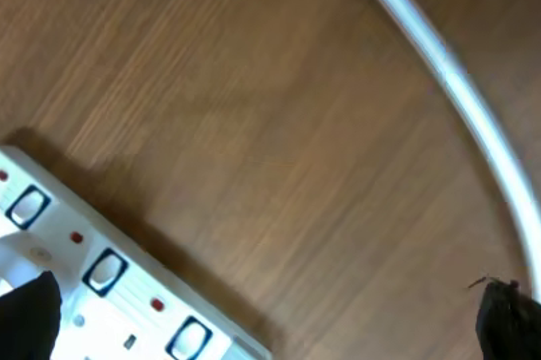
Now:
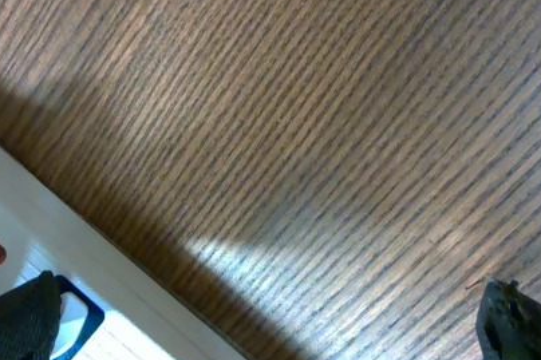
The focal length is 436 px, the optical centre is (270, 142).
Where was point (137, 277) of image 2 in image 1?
[143, 252]
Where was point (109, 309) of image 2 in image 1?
[130, 262]
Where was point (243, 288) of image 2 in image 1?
[194, 255]
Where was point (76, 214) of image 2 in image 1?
[113, 225]
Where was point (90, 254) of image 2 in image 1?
[121, 240]
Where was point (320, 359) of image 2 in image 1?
[234, 289]
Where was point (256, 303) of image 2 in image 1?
[201, 262]
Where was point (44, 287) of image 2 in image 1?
on the gripper
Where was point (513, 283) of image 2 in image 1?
on the gripper
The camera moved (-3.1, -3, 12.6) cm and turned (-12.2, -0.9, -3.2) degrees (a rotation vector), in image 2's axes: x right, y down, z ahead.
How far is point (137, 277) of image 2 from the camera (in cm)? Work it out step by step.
Match in image 1: (143, 252)
Lens distortion: small
Corrected for the turn = (143, 252) rotated by (12.2, 0.9, 3.2) degrees = (151, 150)
Disparity in y = 150 - 277 = -127 px
Pixels from centre = 150 - 142 = 8 px
Depth = (focal length * move down - pixels from centre * move ahead) / disparity = (436 * (-3) - 8 * 12.6) / (-127) = (-1308 - 100.8) / (-127) = -1408.8 / (-127) = 11.1 cm
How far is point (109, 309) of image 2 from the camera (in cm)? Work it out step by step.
Match in image 1: (130, 262)
Lens distortion: small
Corrected for the turn = (130, 262) rotated by (12.2, 0.9, 3.2) degrees = (138, 159)
Disparity in y = 159 - 309 = -150 px
Pixels from centre = 159 - 142 = 17 px
Depth = (focal length * move down - pixels from centre * move ahead) / disparity = (436 * (-3) - 17 * 12.6) / (-150) = (-1308 - 214.2) / (-150) = -1522.2 / (-150) = 10.1 cm
